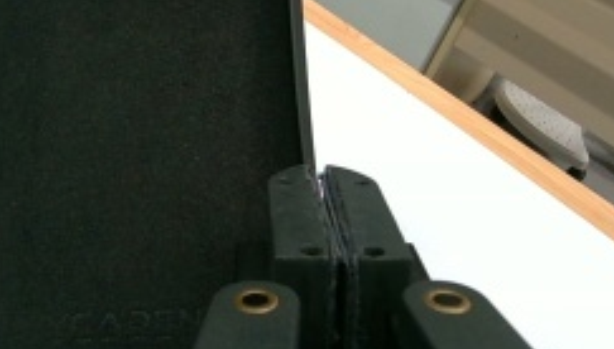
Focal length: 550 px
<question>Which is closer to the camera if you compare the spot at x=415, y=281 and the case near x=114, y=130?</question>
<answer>spot at x=415, y=281</answer>
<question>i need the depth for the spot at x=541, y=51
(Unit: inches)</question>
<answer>54.1</answer>
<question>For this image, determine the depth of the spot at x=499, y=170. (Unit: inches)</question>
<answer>15.6</answer>
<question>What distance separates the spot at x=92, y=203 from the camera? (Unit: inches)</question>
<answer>5.6</answer>
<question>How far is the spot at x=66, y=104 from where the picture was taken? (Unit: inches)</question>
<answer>6.0</answer>
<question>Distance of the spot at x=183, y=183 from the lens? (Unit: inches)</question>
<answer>5.9</answer>
